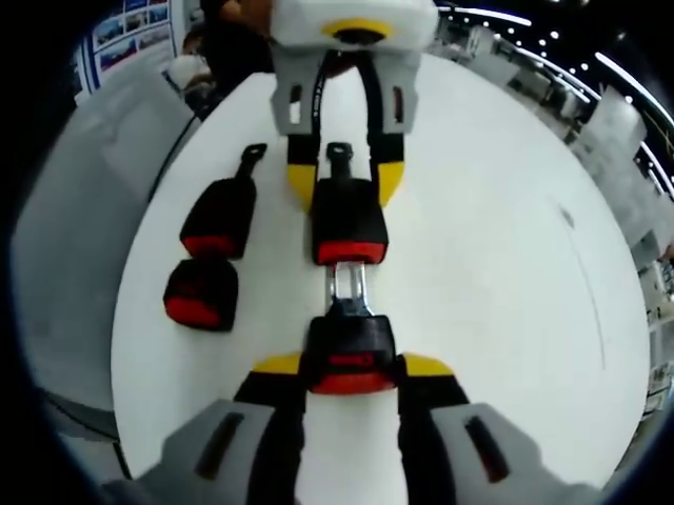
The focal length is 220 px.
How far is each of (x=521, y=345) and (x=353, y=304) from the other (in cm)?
15.4

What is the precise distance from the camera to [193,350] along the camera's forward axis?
121 millimetres

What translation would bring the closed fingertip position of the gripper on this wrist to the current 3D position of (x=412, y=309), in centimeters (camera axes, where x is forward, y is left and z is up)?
(2.3, -4.4, 2.5)

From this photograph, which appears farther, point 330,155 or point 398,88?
point 330,155

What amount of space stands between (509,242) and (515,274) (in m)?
0.037

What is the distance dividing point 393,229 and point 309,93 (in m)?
0.123

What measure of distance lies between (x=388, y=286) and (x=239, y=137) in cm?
26.6

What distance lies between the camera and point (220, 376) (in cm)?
11.6

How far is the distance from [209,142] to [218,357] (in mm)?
279

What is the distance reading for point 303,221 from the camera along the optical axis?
0.587ft

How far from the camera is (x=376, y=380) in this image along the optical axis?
0.342ft

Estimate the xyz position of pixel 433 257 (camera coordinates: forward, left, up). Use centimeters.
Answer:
(17.0, -7.2, 0.0)

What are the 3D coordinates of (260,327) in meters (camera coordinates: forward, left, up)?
(0.136, 0.055, -0.047)

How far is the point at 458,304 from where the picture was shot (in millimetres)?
151

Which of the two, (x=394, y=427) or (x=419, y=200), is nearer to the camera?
(x=394, y=427)

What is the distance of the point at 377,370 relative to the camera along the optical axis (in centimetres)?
10.5

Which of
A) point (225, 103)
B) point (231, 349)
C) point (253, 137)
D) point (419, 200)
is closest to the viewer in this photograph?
point (231, 349)

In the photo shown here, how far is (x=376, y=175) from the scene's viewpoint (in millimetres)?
154

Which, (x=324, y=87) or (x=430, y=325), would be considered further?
(x=324, y=87)

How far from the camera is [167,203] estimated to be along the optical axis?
0.184 metres

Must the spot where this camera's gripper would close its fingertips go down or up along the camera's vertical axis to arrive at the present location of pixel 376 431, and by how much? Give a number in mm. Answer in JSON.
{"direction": "down", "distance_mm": 48}

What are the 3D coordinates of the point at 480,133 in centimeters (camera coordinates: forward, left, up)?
(30.9, -25.4, 23.1)

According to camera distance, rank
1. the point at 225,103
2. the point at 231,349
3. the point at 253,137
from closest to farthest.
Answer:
the point at 231,349
the point at 253,137
the point at 225,103

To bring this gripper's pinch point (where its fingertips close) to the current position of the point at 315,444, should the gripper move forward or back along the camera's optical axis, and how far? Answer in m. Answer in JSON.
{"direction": "back", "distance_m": 0.025}

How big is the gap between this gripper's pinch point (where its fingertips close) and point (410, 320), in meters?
0.049

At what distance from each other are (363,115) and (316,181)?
201 mm

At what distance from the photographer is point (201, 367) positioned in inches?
4.59
